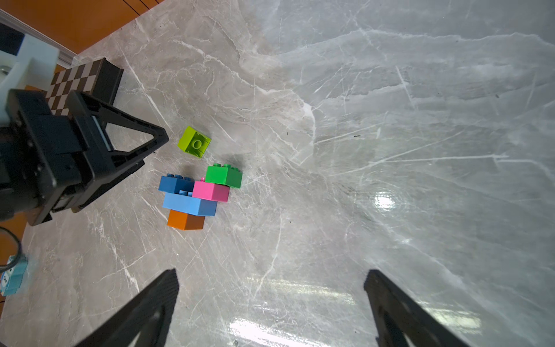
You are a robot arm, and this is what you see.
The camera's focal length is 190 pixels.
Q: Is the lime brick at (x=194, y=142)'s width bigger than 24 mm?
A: Yes
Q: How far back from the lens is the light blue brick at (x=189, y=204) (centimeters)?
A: 24.2 cm or so.
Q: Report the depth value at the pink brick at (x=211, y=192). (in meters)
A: Its depth is about 0.232 m.
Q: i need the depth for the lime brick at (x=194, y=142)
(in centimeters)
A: Approximately 27.4 cm.
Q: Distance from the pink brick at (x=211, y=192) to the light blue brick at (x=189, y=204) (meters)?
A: roughly 0.035 m
